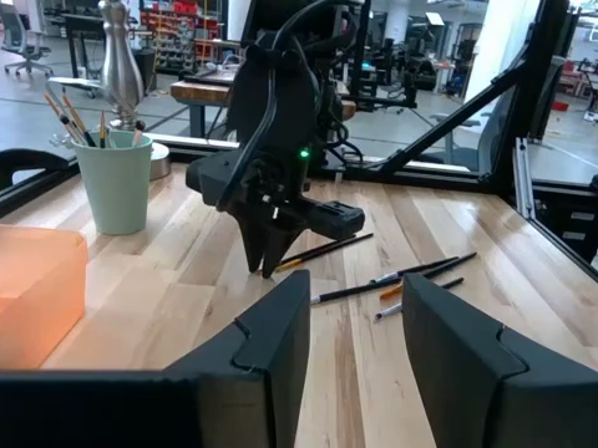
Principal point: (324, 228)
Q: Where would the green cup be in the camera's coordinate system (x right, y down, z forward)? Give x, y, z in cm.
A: (-22.6, -6.7, 43.4)
